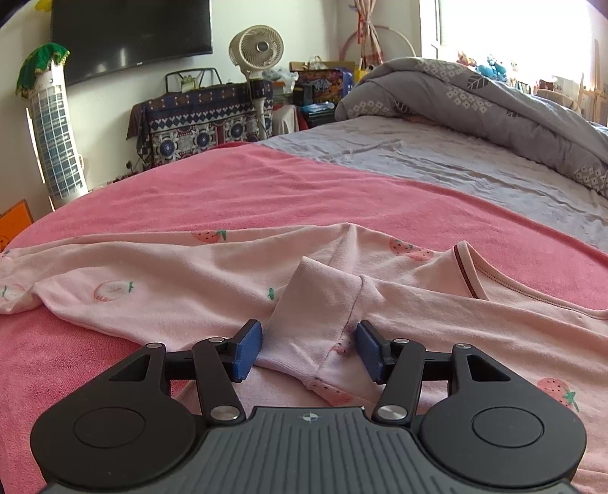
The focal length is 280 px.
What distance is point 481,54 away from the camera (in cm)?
183.0

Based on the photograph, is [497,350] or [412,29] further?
[412,29]

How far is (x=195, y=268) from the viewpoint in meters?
0.187

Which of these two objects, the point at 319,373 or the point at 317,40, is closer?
the point at 319,373

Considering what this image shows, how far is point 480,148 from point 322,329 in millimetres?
718

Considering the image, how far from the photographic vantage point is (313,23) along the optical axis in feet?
5.800

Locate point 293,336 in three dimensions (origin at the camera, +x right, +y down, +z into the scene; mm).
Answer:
(-8, 38, 142)

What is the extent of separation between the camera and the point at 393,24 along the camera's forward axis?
169.4 cm

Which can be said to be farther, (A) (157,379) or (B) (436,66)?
(B) (436,66)

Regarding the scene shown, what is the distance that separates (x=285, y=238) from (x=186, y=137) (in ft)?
4.189

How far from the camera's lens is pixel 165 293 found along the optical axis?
0.177m

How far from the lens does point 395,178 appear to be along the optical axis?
1.262 feet

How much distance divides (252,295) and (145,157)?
131.4 centimetres

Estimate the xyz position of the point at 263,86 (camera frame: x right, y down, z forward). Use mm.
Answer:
(-251, -943, 1306)

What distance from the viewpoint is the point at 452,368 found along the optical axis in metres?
0.076

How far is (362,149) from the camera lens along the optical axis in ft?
1.687

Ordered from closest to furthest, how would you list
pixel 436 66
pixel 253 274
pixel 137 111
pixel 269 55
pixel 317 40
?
1. pixel 253 274
2. pixel 436 66
3. pixel 137 111
4. pixel 269 55
5. pixel 317 40

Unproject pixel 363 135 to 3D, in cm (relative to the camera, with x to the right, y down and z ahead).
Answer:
(12.7, -30.1, 62.5)

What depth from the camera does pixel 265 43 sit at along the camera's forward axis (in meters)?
1.101

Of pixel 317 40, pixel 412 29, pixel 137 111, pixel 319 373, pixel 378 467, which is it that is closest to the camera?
pixel 378 467

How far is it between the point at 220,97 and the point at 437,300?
4.839ft

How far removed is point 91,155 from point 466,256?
1569 mm

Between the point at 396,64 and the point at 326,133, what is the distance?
484 millimetres
